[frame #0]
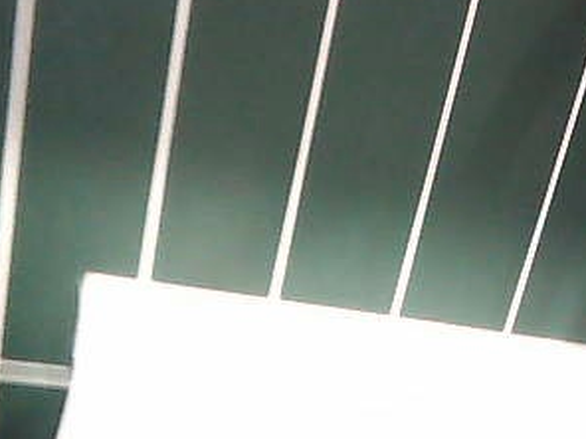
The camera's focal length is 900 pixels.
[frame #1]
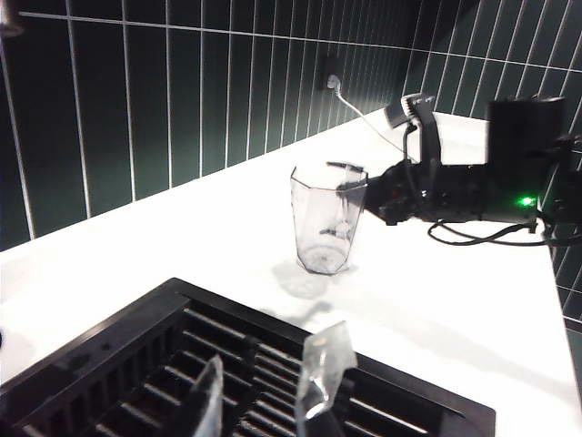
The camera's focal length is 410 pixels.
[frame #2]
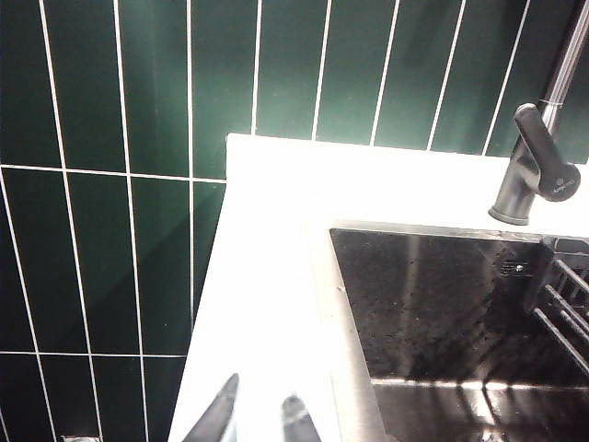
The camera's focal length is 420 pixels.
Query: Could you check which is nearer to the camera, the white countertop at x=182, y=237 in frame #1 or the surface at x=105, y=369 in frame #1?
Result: The surface at x=105, y=369 in frame #1.
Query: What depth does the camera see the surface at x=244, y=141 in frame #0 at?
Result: 51.5 centimetres.
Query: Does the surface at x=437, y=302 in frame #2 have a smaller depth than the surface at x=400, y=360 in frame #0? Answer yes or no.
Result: Yes.
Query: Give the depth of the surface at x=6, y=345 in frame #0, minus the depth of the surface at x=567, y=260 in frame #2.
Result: 9.9 centimetres.
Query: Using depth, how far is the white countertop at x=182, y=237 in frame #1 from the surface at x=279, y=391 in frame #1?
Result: 29.7 centimetres.
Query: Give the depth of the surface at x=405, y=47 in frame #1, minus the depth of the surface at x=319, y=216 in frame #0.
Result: 131.1 centimetres.
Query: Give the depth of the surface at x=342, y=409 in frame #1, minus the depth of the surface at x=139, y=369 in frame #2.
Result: -24.1 centimetres.
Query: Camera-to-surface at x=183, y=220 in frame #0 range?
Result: 52.5 centimetres.
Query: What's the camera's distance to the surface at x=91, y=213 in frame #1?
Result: 54.8 centimetres.
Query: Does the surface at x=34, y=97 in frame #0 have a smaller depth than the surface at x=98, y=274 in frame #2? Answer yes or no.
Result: Yes.
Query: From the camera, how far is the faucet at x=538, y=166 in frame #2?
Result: 42.3 centimetres.
